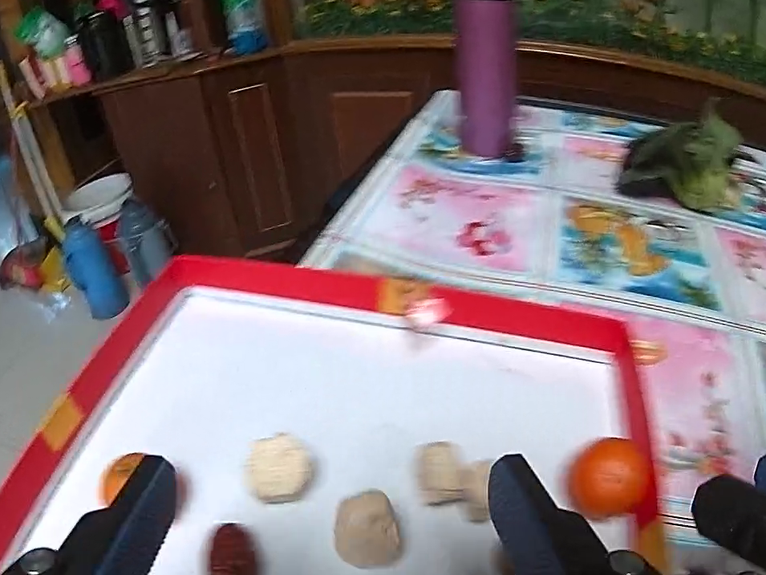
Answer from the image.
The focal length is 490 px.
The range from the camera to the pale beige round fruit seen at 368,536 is 0.161 m.
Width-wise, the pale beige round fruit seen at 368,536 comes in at 0.023 m.
